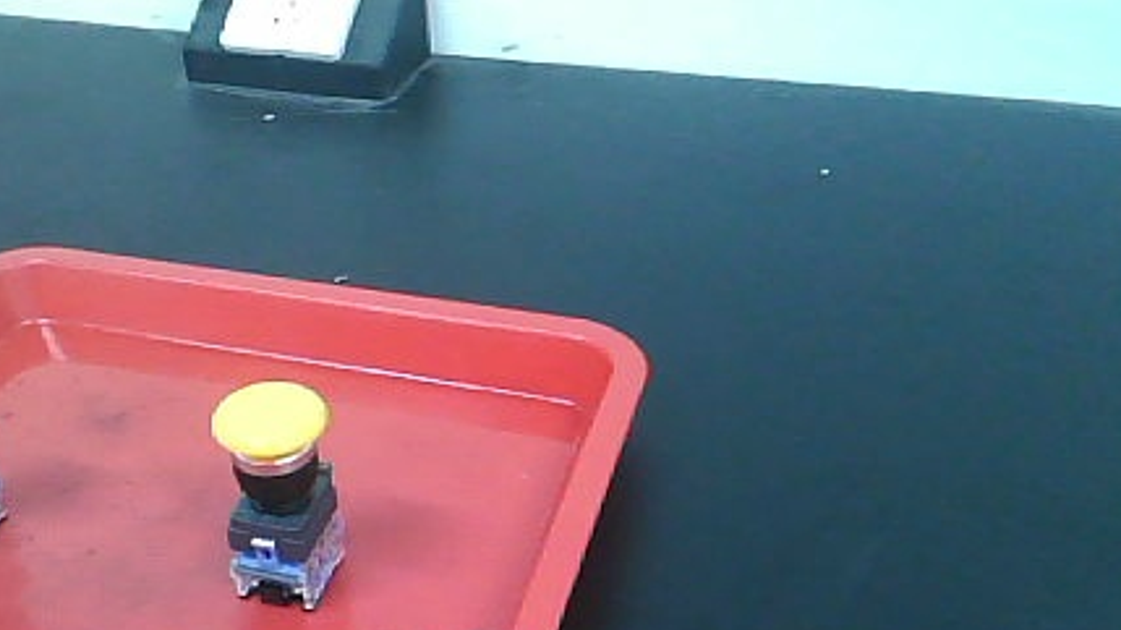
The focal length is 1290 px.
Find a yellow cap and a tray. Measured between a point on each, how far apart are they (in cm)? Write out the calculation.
Yellow cap: pixel (273, 419), depth ≈ 43.2 cm
Tray: pixel (92, 626), depth ≈ 46.2 cm
Gap in the image plane ≈ 10.0 cm
Depth gap = 46.2 − 43.2 = 3.0 cm
Total distance = √(gap in the image plane² + depth gap²) = √(10.0² + 3.0²) = 10.4 cm
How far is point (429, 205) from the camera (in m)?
0.72
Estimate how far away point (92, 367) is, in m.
0.60
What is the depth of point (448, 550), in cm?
48.7
